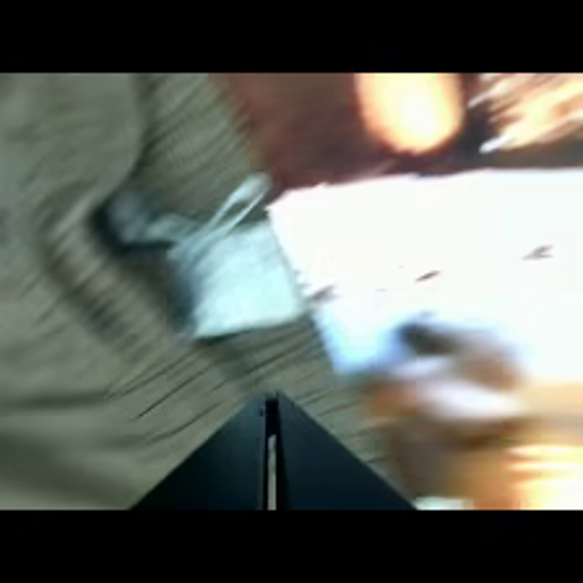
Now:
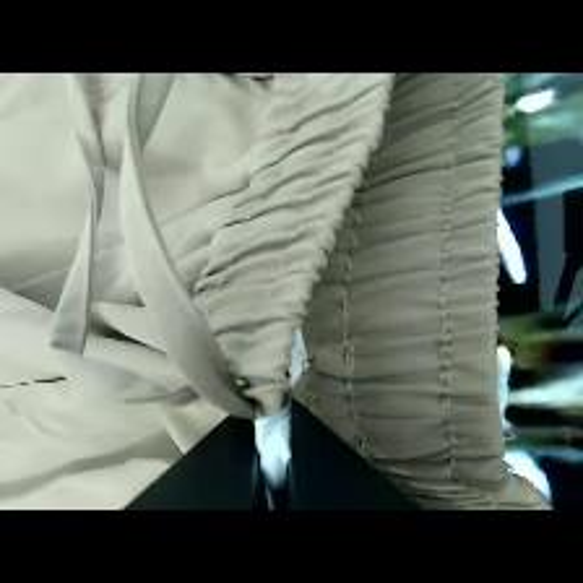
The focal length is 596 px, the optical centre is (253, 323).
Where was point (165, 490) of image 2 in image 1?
on the gripper
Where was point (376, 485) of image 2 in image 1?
on the gripper
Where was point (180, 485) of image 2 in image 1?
on the gripper
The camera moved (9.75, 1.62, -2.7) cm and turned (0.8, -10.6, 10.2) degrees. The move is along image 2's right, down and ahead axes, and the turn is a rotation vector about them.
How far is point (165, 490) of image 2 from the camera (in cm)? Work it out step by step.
Same point in image 1: it moves with the camera, so can't triangulate
Depth: about 11.0 cm
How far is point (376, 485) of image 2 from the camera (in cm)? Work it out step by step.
Same point in image 1: it moves with the camera, so can't triangulate
Depth: about 11.1 cm
